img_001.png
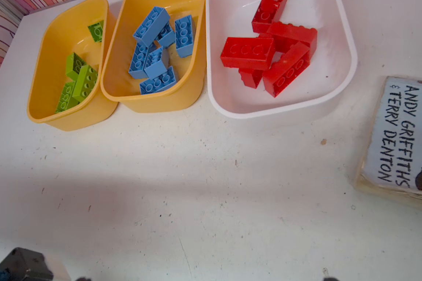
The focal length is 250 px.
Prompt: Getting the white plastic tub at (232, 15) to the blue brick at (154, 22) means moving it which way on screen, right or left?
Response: left

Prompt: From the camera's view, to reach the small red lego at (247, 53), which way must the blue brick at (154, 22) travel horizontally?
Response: right

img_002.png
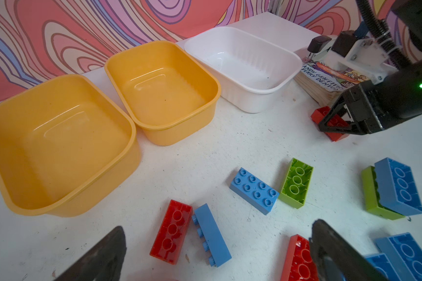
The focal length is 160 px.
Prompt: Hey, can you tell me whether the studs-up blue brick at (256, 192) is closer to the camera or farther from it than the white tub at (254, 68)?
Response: closer

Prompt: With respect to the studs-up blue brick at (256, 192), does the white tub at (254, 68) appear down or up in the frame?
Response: up

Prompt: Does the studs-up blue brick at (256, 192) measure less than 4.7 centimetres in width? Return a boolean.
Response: true

